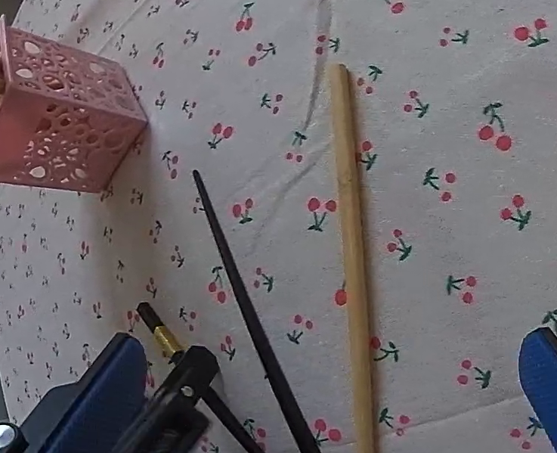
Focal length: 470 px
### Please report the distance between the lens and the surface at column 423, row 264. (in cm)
That's 17.1 cm.

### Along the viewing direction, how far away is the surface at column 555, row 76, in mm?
Approximately 142 mm.

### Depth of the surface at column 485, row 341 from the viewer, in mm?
The depth is 154 mm.

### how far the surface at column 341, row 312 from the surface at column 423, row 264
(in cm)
I'd say 4.2 cm.

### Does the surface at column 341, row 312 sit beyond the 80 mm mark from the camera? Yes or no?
yes

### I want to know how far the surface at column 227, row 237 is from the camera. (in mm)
Maybe 234 mm.

